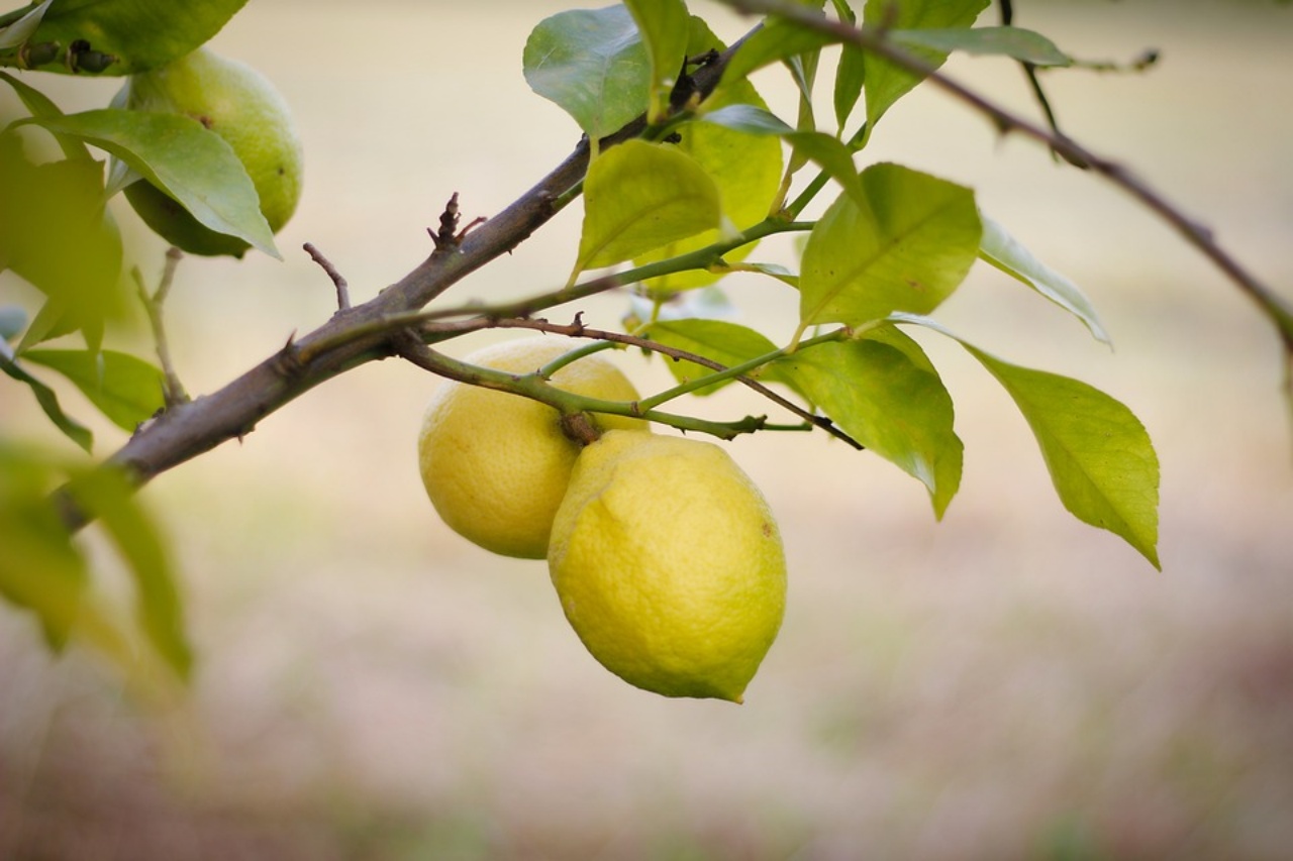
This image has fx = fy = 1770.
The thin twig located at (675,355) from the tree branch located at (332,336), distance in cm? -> They're about 9.3 cm apart.
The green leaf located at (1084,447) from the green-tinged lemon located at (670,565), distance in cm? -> They're about 12.2 cm apart.
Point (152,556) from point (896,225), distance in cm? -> They're about 22.2 cm apart.
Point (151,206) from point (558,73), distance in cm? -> They're about 14.6 cm apart.
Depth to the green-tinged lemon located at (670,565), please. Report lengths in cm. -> Depth: 49.3 cm.
